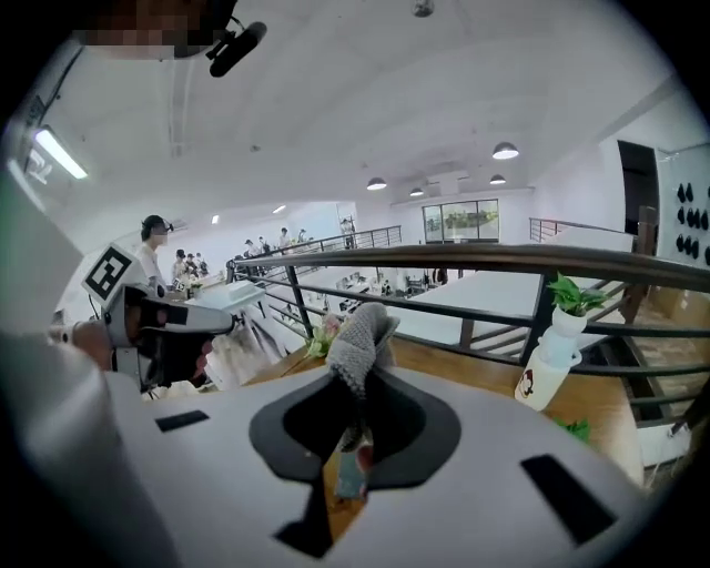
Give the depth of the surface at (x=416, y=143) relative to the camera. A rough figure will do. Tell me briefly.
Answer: Around 3.3 m.
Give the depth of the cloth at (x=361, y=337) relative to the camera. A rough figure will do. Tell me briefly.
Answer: Around 0.1 m.
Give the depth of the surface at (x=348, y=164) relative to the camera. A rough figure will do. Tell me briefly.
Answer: Around 3.9 m.
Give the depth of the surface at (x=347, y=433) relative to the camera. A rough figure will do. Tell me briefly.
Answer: Around 0.1 m.
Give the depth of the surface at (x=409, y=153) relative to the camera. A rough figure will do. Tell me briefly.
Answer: Around 3.8 m.
